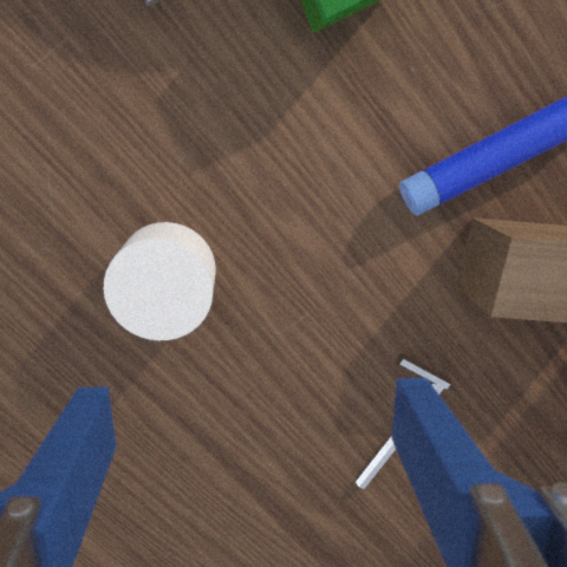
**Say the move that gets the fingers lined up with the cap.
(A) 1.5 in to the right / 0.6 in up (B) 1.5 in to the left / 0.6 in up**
B

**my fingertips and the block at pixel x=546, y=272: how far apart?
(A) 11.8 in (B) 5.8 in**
B

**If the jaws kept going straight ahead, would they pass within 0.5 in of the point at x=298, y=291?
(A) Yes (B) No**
B

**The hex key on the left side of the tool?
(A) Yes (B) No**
B

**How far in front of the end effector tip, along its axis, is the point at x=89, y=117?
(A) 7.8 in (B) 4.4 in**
B

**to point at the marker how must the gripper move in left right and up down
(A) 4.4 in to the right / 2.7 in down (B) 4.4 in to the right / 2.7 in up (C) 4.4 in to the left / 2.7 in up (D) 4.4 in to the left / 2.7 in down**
B

